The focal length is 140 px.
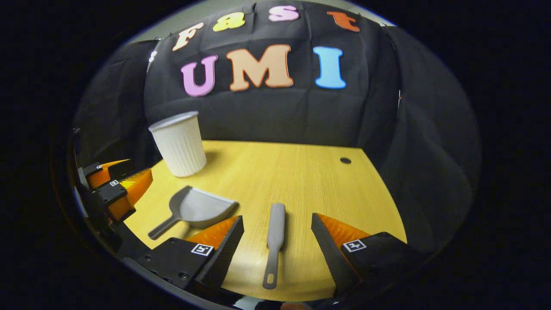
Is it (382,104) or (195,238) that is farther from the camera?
(382,104)

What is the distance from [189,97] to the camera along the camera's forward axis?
0.50m

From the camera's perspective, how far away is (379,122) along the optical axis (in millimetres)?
536

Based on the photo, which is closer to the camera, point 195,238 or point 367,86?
point 195,238

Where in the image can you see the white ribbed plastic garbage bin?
[178,144]

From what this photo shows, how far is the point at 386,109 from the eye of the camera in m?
0.49

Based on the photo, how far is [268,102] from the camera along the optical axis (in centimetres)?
52.7

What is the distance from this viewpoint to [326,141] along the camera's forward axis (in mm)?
618

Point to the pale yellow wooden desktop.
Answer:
(301, 181)

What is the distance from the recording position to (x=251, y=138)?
0.64 meters

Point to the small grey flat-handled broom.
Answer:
(274, 234)

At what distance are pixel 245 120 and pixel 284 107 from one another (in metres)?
0.18

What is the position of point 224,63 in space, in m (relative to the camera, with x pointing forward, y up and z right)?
(0.413, 0.449, -0.214)

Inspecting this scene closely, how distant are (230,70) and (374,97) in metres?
0.66

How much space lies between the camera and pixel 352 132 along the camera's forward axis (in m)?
0.58

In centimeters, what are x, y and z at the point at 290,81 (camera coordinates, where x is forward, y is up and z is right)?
(46.0, 34.3, 5.5)

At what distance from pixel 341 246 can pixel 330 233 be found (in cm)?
2.0

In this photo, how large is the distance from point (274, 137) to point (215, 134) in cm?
29.8

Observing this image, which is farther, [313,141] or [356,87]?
[313,141]

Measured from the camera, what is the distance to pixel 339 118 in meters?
0.55
